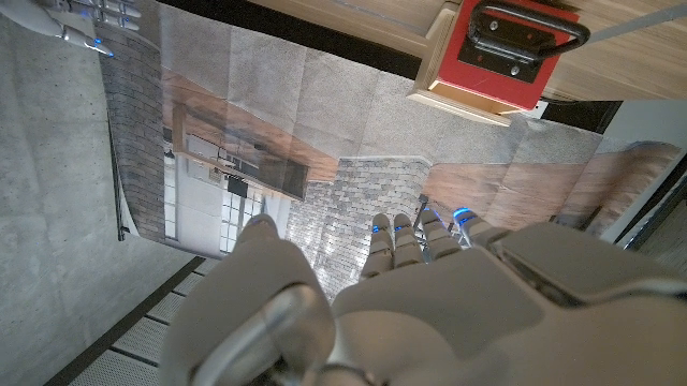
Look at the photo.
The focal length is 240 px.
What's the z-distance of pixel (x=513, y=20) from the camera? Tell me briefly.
Roughly 25.4 cm.

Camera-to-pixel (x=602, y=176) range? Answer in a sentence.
It's 70.3 cm away.

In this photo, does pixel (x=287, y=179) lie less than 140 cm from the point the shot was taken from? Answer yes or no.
Yes.

